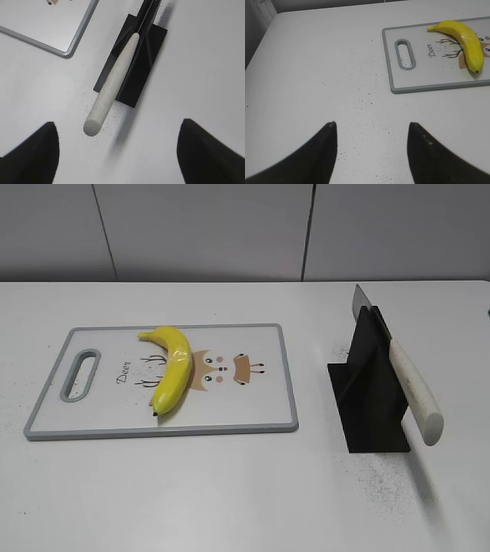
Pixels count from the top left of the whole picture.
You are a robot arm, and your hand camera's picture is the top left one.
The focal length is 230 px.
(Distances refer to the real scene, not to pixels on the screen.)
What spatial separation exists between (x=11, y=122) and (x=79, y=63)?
0.15 metres

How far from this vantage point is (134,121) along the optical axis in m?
0.39

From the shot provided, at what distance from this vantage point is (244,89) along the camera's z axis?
40.6 centimetres

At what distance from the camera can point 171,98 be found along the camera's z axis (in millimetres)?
399

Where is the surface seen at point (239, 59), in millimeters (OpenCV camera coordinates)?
(211, -58, 416)

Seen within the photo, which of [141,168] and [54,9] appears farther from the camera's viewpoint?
[54,9]

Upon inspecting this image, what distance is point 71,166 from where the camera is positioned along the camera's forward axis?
0.37 metres

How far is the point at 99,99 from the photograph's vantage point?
24.7 centimetres

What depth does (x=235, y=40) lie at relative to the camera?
0.42 metres

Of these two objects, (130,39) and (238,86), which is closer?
(130,39)

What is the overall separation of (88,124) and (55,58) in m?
0.21

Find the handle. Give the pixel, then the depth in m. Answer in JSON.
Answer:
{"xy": [112, 85], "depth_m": 0.251}

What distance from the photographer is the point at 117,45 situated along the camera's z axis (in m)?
0.40

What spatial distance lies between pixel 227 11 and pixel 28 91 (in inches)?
15.26

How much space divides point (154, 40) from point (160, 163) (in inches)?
8.35

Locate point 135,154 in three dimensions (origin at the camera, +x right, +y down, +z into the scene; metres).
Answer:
(0.022, 0.103, 0.380)

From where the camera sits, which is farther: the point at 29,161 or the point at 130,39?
the point at 130,39

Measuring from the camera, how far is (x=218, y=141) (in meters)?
0.10
